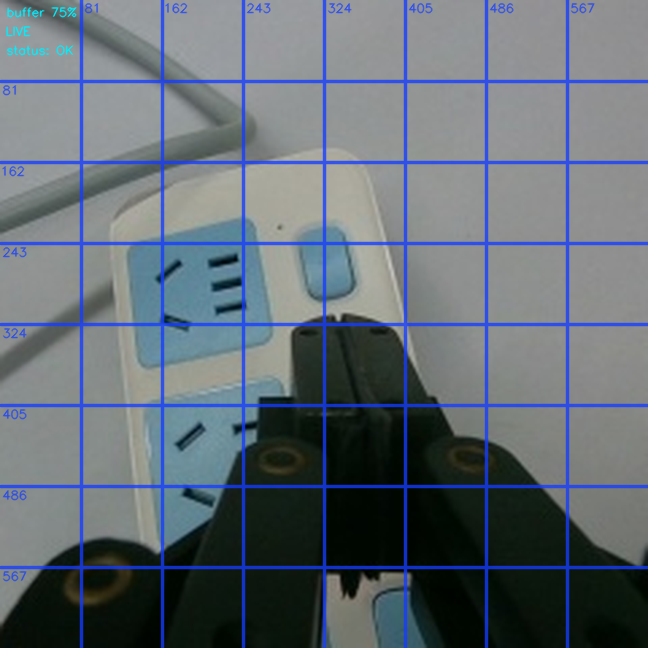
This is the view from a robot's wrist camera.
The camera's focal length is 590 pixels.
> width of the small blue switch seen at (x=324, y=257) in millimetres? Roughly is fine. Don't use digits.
Eleven millimetres
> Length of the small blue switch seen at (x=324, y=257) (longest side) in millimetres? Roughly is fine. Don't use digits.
Nineteen millimetres
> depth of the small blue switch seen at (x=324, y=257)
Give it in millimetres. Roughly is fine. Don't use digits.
One hundred forty-five millimetres
